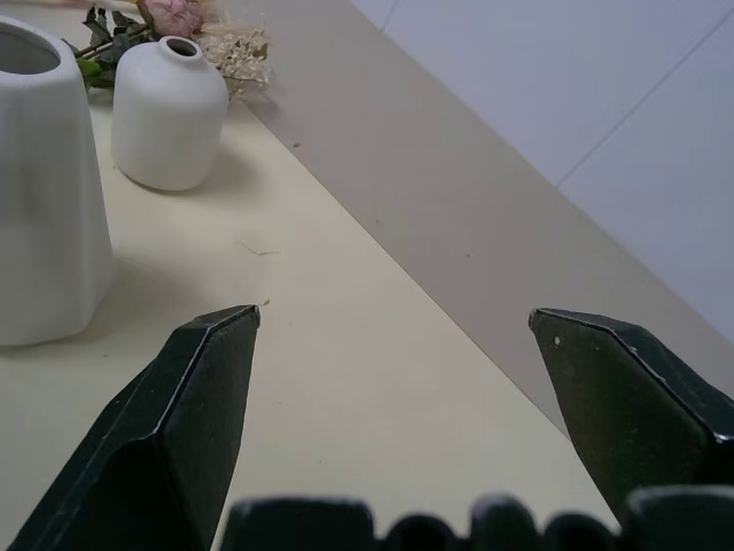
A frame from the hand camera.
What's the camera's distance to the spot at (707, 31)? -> Approx. 493 millimetres.
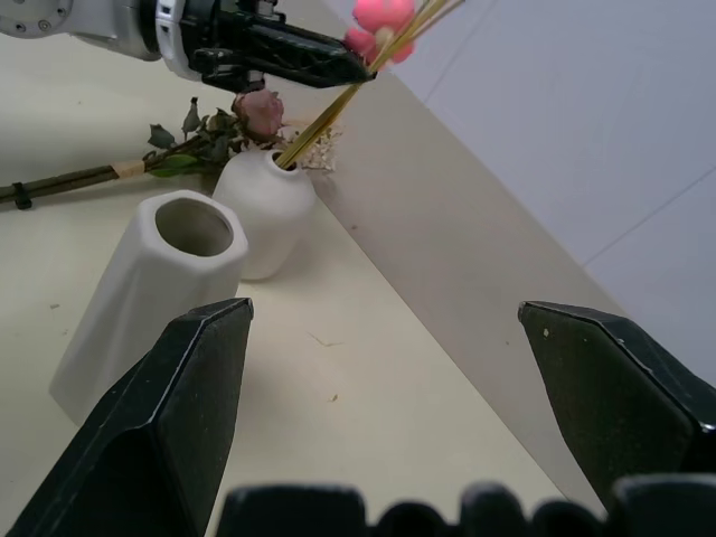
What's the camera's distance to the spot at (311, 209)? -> Approx. 356 millimetres.
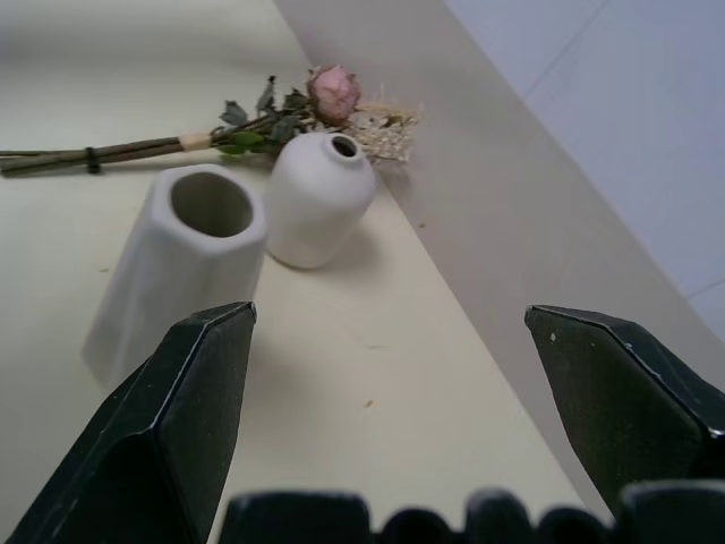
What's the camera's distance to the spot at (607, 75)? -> Approx. 590 millimetres.
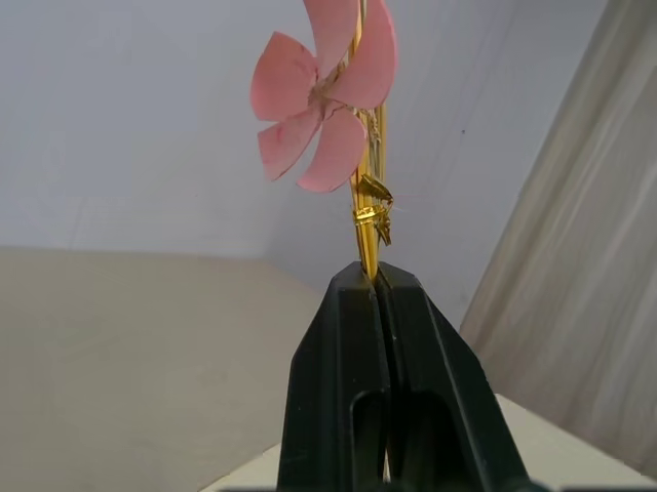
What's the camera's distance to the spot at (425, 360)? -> Approx. 63 millimetres.
